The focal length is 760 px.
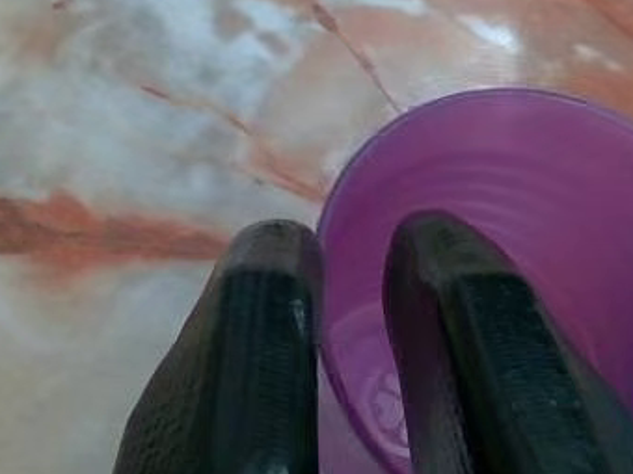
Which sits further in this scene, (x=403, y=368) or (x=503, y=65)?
(x=503, y=65)

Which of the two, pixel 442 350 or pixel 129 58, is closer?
pixel 442 350

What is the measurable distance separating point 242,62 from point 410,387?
0.502 feet

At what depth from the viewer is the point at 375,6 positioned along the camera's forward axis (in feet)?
0.777

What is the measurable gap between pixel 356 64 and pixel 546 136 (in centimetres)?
9.6

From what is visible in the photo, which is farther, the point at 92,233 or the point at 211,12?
the point at 211,12

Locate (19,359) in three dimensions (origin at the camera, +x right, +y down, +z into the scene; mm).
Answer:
(-69, 28, 174)

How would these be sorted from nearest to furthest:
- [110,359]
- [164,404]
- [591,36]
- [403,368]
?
[164,404] → [403,368] → [110,359] → [591,36]

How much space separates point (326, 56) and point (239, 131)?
3.9 centimetres

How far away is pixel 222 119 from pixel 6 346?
8.2 centimetres

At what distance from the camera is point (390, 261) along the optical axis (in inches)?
3.95

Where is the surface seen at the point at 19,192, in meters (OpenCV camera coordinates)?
(-0.077, -0.012, 0.192)

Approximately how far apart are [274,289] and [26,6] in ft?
0.587

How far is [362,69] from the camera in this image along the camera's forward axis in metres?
0.225

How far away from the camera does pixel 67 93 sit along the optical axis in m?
0.207

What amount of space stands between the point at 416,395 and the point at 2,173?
14.8 centimetres

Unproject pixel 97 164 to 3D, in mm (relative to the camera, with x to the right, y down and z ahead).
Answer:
(-58, -19, 199)

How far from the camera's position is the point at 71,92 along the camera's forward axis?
0.681 feet

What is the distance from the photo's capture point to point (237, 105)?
213 millimetres

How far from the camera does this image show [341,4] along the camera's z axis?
0.235m

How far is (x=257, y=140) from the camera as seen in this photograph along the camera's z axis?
20.9 centimetres

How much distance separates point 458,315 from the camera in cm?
7.2

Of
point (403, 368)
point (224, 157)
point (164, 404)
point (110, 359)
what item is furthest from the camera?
point (224, 157)
